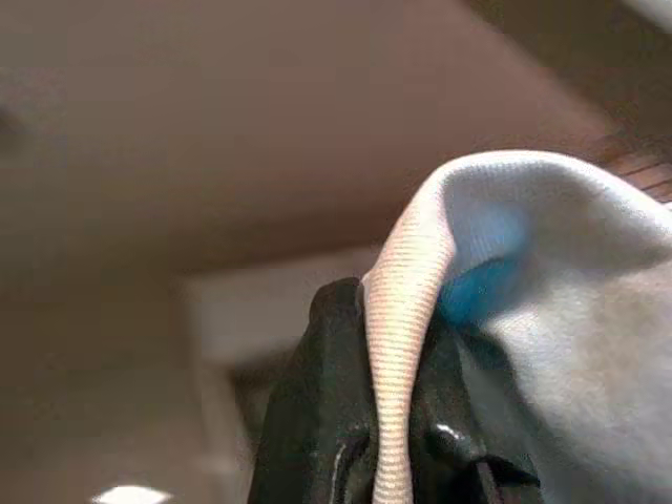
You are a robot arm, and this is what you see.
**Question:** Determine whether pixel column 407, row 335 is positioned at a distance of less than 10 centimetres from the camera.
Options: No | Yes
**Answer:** Yes

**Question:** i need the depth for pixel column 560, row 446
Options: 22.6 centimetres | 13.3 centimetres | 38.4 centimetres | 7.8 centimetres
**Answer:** 7.8 centimetres

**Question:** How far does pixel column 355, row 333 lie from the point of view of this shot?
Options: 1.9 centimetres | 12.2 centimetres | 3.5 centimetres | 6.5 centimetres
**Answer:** 6.5 centimetres

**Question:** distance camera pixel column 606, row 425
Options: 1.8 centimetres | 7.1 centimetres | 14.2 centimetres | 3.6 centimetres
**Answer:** 7.1 centimetres

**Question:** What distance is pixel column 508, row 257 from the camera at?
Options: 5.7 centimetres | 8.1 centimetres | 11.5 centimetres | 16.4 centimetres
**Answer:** 8.1 centimetres

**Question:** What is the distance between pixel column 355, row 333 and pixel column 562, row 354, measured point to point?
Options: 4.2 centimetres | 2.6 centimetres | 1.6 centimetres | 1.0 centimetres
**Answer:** 4.2 centimetres

